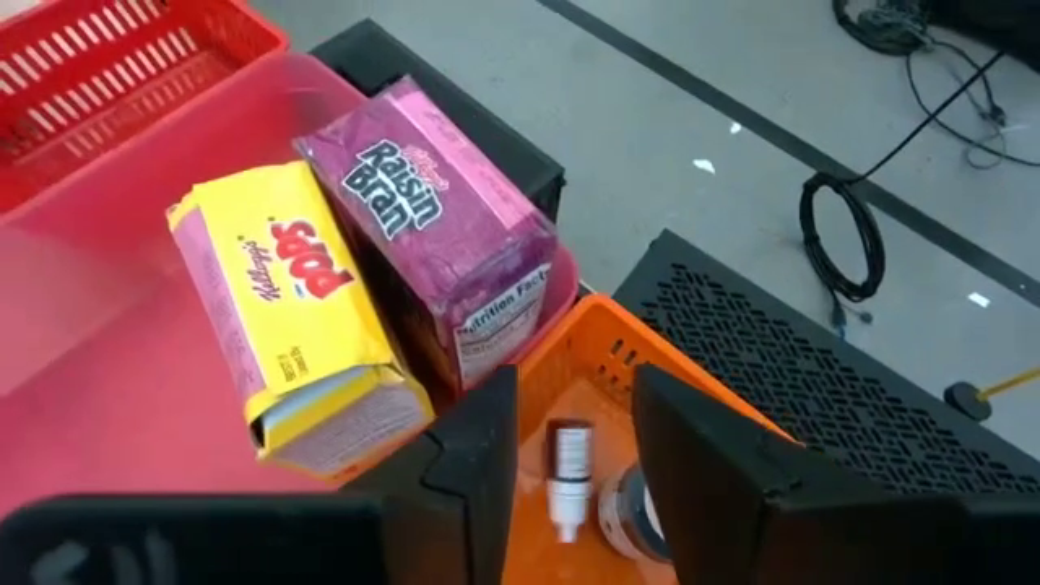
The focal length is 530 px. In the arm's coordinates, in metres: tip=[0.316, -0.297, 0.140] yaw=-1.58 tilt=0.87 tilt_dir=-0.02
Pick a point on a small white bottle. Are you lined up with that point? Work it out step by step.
Small white bottle: at (567, 472)
Where the gripper would land, going straight down: (546, 483)
Offset right in the image ≈ 0.008 m
Offset up in the image ≈ 0.003 m
Image right, in the arm's axes = (cos(yaw), sin(yaw)) = (cos(-1.58), sin(-1.58)) = (-0.009, -1.000)
Image up, in the arm's axes = (-sin(yaw), cos(yaw)) = (1.000, -0.009)
Move = offset right × image right + offset up × image up = 0.008 × (-0.009, -1.000) + 0.003 × (1.000, -0.009) = (0.003, -0.008) m
New position = tip + move = (0.316, -0.297) + (0.003, -0.008) = (0.319, -0.305) m
Distance to move = √(0.003² + (-0.008)²) = 0.009 m
Lined up (within 0.02 m)? 0.009 < 0.02, so yes
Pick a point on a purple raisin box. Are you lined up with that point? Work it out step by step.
Purple raisin box: at (447, 228)
Where the gripper would land, going straight down: (546, 483)
Offset right in the image ≈ -0.030 m
Offset up in the image ≈ 0.046 m
Image right, in the arm's axes = (cos(yaw), sin(yaw)) = (cos(-1.58), sin(-1.58)) = (-0.009, -1.000)
Image up, in the arm's axes = (-sin(yaw), cos(yaw)) = (1.000, -0.009)
Move = offset right × image right + offset up × image up = -0.030 × (-0.009, -1.000) + 0.046 × (1.000, -0.009) = (0.046, 0.030) m
New position = tip + move = (0.316, -0.297) + (0.046, 0.030) = (0.362, -0.267) m
Distance to move = √(0.046² + 0.030²) = 0.055 m
Lined up (within 0.02 m)? 0.055 ≥ 0.02, so no
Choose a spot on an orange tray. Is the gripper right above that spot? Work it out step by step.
Orange tray: at (611, 426)
Where the gripper would land, going straight down: (546, 483)
Offset right in the image ≈ 0.032 m
Offset up in the image ≈ 0.028 m
Image right, in the arm's axes = (cos(yaw), sin(yaw)) = (cos(-1.58), sin(-1.58)) = (-0.009, -1.000)
Image up, in the arm's axes = (-sin(yaw), cos(yaw)) = (1.000, -0.009)
Move = offset right × image right + offset up × image up = 0.032 × (-0.009, -1.000) + 0.028 × (1.000, -0.009) = (0.028, -0.032) m
New position = tip + move = (0.316, -0.297) + (0.028, -0.032) = (0.344, -0.329) m
Distance to move = √(0.028² + (-0.032)²) = 0.043 m
Lined up (within 0.02 m)? 0.043 ≥ 0.02, so no
